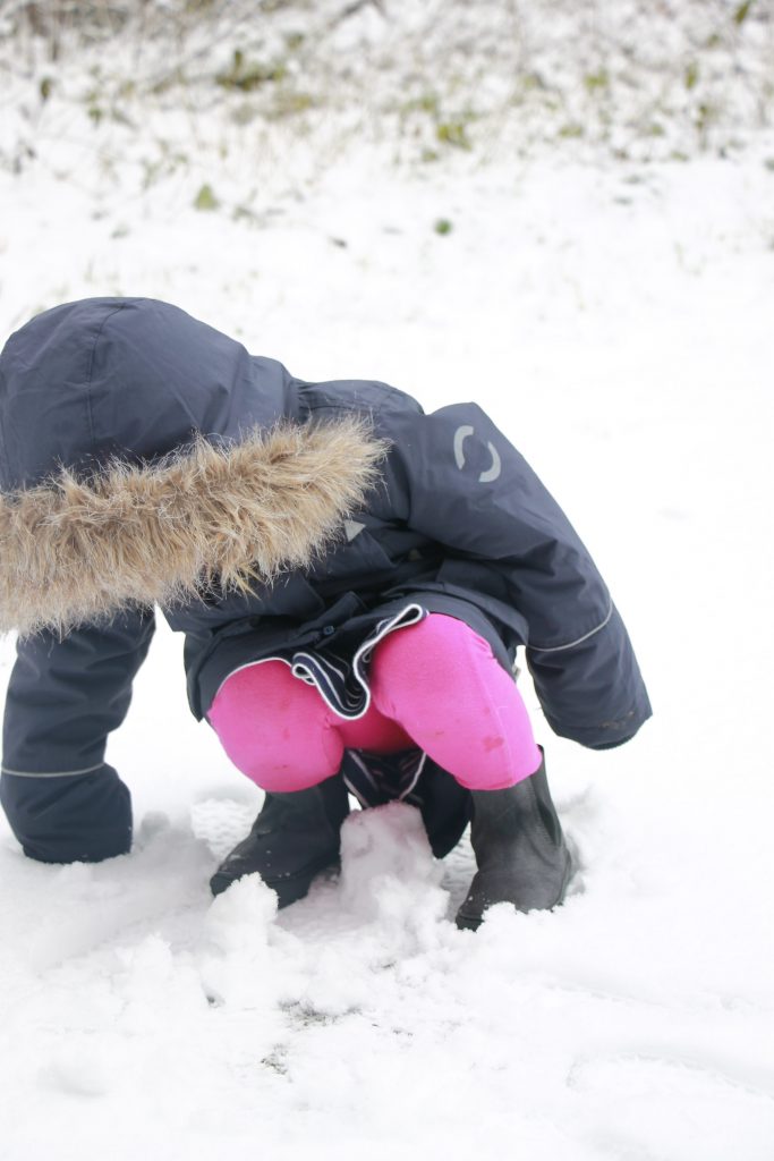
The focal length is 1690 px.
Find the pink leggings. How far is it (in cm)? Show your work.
Location: (400, 713)
Edge pixels: (212, 725), (524, 704)
Size in pixels = √((524 - 212)² + (725 - 704)²) = 313 px
True size ≈ 26.8 cm
Distance from the camera = focal length × true size / size in pixels = 1690 × 26.8 / 313 = 144.7 cm
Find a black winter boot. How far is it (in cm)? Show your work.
Location: (517, 850)
Edge pixels: (475, 929), (543, 760)
Size in pixels = √((543 - 475)² + (929 - 760)²) = 182 px
True size ≈ 15.9 cm
Distance from the camera = focal length × true size / size in pixels = 1690 × 15.9 / 182 = 147.6 cm
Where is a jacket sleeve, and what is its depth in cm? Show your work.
Location: (530, 565)
Edge pixels: (400, 408), (632, 734)
Size in pixels = √((632 - 400)² + (734 - 408)²) = 400 px
True size ≈ 35.4 cm
Distance from the camera = focal length × true size / size in pixels = 1690 × 35.4 / 400 = 149.6 cm
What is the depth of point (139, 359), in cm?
137.9
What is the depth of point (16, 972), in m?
1.433
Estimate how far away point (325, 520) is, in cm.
143.4
